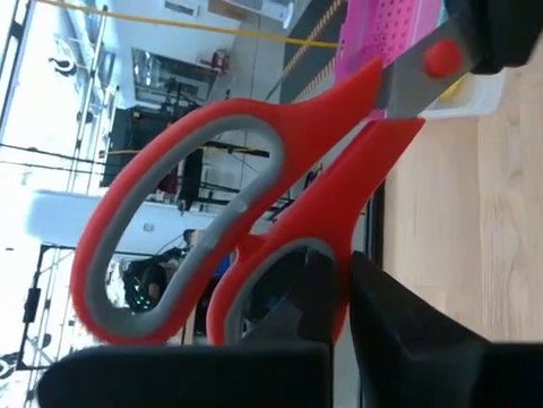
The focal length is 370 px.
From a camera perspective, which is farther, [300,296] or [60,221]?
[60,221]

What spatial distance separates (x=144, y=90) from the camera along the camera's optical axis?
15.748ft

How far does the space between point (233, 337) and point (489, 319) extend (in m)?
0.299

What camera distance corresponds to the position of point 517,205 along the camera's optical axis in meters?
0.297

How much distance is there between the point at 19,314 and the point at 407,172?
4.067 meters

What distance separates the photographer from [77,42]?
4.340m

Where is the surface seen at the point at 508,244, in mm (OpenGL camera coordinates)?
(208, -35, -300)

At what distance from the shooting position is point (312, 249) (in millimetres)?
101

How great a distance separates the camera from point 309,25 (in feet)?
11.559

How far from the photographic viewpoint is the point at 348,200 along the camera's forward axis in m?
0.099

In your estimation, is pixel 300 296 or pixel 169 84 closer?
pixel 300 296

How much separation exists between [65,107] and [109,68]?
832mm

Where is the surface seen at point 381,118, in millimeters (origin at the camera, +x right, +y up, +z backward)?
(31, 24, -101)

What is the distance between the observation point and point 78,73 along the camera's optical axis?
4297 mm

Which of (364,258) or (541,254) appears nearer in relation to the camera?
(364,258)

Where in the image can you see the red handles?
(226, 204)

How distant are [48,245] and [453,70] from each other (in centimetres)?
420.6

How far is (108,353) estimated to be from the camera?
3.7 cm
